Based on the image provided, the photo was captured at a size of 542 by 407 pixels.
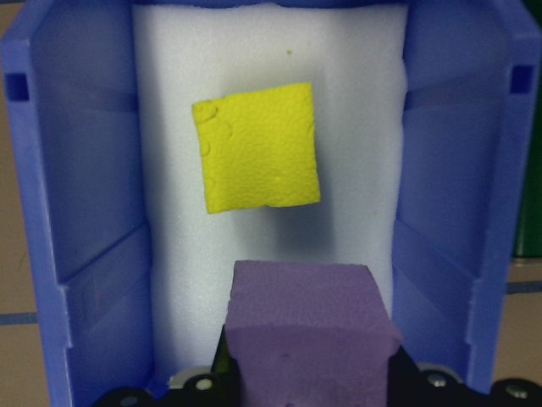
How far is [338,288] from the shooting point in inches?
5.84

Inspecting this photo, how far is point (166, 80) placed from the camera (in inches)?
9.14

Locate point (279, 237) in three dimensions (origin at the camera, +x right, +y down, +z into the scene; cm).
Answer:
(0.3, 2.2, 25.6)

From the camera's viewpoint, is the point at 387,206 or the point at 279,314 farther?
the point at 387,206

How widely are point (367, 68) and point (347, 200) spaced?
0.082 metres

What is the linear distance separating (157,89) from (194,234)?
89mm

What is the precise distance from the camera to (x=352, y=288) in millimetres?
148

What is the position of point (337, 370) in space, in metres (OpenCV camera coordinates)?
(0.020, 0.053, 0.125)

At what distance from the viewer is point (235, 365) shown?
120mm

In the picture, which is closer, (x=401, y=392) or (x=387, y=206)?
(x=401, y=392)

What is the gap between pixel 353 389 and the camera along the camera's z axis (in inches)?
4.87

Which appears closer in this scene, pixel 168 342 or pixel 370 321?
pixel 370 321

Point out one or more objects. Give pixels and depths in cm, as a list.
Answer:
- purple block [309, 326]: 12.6 cm

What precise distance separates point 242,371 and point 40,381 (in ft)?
1.007

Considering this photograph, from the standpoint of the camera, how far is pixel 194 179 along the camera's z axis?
0.230 m

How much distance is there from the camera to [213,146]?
8.64 inches

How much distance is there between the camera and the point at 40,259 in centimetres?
14.4

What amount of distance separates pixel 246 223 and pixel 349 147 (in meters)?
0.081
